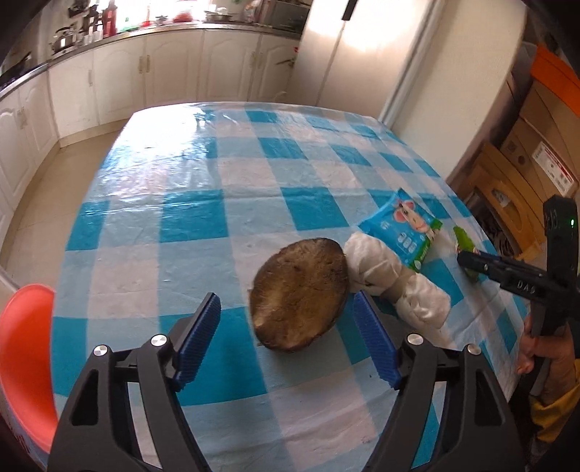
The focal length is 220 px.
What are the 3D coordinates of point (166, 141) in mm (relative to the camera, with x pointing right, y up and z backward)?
(-155, 123, -237)

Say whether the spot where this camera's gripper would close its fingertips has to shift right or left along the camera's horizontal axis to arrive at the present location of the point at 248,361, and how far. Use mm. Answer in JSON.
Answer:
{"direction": "left", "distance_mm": 23}

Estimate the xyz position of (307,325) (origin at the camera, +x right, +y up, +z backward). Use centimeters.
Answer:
(1.0, -4.6, -11.1)

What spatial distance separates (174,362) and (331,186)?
22.7 centimetres

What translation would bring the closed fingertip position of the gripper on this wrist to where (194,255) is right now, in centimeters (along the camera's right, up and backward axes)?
(-6.7, 2.2, -1.9)

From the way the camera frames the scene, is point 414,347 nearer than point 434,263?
Yes

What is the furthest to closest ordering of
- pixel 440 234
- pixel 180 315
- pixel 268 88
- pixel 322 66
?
pixel 268 88 > pixel 322 66 > pixel 440 234 > pixel 180 315

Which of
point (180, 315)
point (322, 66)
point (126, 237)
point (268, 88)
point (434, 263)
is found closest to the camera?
point (180, 315)

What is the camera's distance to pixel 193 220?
0.17m

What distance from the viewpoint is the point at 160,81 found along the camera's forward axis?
42.88 inches

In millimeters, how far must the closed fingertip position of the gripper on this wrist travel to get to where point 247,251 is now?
51

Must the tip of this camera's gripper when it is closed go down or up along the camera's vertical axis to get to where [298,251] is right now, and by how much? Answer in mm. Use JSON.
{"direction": "up", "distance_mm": 26}

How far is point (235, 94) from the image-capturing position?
143.3cm

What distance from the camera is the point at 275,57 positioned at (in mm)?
1262

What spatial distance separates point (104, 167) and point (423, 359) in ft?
1.03

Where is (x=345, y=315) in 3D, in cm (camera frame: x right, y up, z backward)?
(4.1, -5.5, -14.7)

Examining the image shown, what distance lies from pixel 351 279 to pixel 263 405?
98 mm

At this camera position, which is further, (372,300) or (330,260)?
(330,260)

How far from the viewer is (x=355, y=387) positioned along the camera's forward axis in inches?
4.49

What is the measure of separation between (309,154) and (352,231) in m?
0.14

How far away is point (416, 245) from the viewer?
0.656ft

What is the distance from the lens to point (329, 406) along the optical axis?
4.11 inches

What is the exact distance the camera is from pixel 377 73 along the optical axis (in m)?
0.59

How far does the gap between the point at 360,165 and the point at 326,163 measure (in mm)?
61

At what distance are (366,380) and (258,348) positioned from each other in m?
0.07

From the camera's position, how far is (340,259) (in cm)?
13.7
